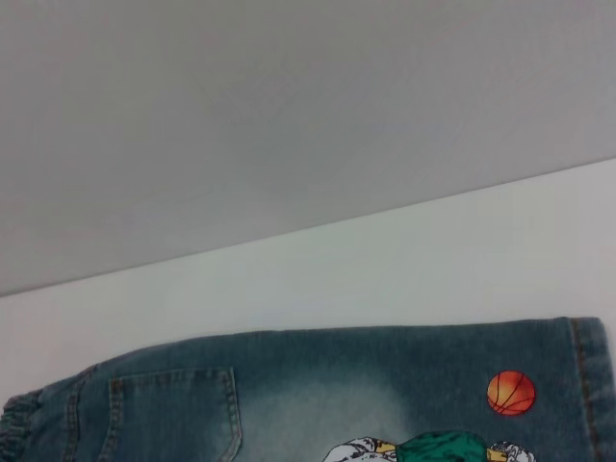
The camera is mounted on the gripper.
Out of the spot at [141, 327] and the spot at [464, 283], which is closer in? Tell me briefly. -> The spot at [464, 283], I think.
distance from camera to the spot at [335, 241]? Answer in a sentence. -> It's roughly 20.7 in from the lens.
What's the camera's distance to the spot at [251, 424]? Answer in a sentence. -> It's 16.3 in away.
Depth reading at the spot at [376, 74]? Tell me briefly. -> Estimated at 15.9 in.
Depth to the spot at [530, 135], please. Answer in a sentence. -> It's about 16.8 in away.
Please tell me the depth of the spot at [577, 92] as seen from the camera. Tell me briefly. -> Roughly 15.4 in.
